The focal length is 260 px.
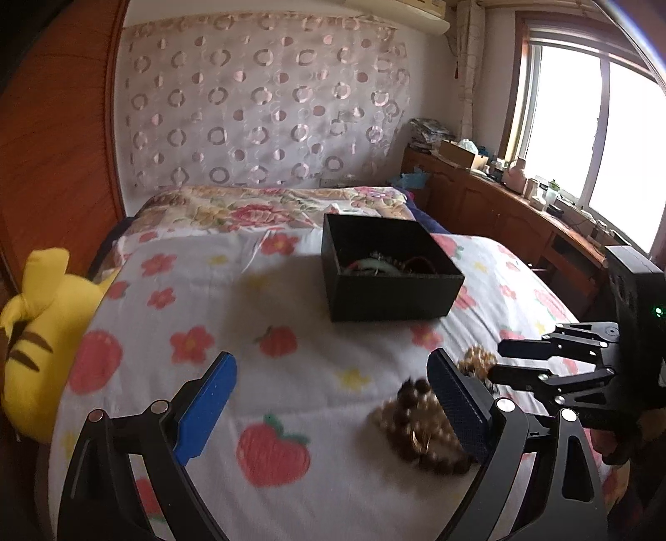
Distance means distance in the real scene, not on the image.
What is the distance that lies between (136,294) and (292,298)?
0.19 m

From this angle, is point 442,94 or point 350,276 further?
point 442,94

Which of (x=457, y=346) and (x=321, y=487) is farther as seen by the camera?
(x=457, y=346)

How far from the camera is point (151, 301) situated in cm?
22.8

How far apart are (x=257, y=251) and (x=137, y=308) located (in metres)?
0.17

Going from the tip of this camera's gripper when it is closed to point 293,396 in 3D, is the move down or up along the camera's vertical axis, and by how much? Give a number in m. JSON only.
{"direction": "down", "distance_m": 0.050}

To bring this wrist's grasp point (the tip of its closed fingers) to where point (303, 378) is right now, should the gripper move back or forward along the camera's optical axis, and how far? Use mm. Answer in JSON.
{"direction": "forward", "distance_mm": 60}

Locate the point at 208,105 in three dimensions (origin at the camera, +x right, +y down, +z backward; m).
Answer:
(-0.900, -1.290, -1.358)

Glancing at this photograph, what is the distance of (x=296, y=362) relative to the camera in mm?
201

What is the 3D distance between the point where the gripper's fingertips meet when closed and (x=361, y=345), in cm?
9.8

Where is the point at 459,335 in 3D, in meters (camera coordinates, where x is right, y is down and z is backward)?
(0.134, 0.055, -0.244)

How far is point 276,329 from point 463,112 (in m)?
2.28

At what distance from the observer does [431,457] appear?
134 mm

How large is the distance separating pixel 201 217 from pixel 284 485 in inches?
40.78

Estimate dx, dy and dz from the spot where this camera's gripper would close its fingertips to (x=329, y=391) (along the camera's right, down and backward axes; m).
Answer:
(-0.002, 0.048, -0.053)

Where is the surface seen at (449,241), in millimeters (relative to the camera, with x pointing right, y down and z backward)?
(210, -74, -423)

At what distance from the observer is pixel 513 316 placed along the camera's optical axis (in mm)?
277

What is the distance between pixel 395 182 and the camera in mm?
1852

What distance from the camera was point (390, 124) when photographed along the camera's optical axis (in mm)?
1822

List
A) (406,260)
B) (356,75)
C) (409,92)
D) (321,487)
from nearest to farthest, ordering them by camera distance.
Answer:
(321,487), (406,260), (356,75), (409,92)

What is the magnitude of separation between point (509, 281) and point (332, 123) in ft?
6.22

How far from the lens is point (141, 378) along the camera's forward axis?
6.24 inches

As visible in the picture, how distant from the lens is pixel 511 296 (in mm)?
313

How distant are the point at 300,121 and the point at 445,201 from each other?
1252 millimetres

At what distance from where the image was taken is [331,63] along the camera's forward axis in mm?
1403

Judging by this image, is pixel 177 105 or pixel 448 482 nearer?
pixel 448 482

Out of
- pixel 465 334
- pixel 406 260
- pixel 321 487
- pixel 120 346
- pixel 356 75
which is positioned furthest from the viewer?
pixel 356 75
